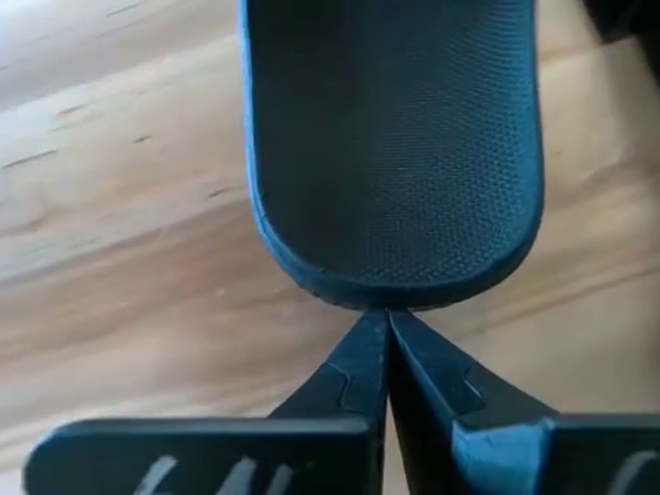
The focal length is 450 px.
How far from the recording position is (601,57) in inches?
5.80

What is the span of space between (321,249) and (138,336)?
0.075 m

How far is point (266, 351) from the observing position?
0.143m

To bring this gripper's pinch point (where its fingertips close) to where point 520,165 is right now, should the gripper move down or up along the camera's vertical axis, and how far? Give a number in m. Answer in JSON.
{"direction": "up", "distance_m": 0.041}

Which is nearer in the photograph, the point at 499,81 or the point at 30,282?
the point at 499,81

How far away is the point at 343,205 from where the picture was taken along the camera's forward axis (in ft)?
0.377

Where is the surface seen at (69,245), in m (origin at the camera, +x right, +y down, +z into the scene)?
(-0.088, -0.001, 0.153)

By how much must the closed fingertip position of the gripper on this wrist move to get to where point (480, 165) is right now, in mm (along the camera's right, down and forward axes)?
(25, -40, 7)

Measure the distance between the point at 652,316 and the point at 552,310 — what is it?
3.1cm

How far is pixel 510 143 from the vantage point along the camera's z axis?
4.62 inches

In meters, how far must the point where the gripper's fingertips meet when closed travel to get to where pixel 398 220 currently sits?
0.026

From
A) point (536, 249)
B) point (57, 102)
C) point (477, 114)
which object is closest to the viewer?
point (477, 114)

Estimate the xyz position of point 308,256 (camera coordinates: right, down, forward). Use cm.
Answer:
(-0.5, 0.2, 11.1)

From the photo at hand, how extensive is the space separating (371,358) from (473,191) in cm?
5.9

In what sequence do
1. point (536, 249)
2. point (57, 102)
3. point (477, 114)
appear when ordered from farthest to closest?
1. point (57, 102)
2. point (536, 249)
3. point (477, 114)

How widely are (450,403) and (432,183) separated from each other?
6.7cm

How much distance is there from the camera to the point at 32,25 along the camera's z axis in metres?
0.168

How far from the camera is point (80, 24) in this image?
0.546ft

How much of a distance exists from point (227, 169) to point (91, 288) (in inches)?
2.36

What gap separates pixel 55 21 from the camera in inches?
6.60

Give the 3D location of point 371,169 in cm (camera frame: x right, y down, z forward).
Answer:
(1.1, -2.1, 11.8)

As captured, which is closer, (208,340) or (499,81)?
(499,81)

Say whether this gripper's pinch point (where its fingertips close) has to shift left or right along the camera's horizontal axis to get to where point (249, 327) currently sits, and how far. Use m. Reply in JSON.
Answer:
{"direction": "left", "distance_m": 0.041}

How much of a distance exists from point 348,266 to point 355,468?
0.075 metres

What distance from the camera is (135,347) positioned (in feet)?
0.479

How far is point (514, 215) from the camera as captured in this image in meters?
0.111

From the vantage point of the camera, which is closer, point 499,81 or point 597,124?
point 499,81
